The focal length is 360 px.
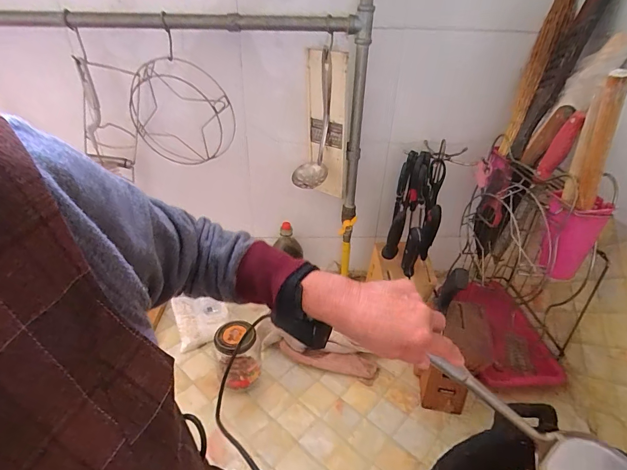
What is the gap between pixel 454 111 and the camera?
109.6 cm

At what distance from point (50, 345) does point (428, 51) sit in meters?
0.842

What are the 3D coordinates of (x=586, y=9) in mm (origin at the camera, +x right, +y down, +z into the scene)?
(446, -369, 589)

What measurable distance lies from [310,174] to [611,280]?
1.745ft

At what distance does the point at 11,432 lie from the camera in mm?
155

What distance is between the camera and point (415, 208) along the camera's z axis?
2.511 ft

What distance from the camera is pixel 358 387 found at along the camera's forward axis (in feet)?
2.204

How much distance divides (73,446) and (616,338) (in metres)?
0.709

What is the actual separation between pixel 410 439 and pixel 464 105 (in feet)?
2.964

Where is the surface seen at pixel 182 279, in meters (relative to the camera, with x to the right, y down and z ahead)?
(-0.133, 0.045, 0.366)

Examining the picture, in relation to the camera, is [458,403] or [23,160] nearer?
[23,160]

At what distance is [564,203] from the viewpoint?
1.649ft

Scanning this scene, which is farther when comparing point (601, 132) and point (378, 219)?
point (378, 219)

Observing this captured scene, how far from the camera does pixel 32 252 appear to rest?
168 millimetres

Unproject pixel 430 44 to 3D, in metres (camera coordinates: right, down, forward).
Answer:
(0.239, -0.390, 0.734)

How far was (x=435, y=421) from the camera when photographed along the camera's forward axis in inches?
24.63

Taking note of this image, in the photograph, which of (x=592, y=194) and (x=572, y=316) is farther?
(x=572, y=316)

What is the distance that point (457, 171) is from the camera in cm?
71.3

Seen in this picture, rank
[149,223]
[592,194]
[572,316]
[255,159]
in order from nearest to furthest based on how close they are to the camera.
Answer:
[149,223], [592,194], [572,316], [255,159]

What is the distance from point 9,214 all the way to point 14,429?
0.311 ft

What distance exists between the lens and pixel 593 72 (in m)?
0.543

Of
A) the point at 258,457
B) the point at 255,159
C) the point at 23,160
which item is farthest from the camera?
the point at 255,159

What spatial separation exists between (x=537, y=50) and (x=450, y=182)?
0.926 ft
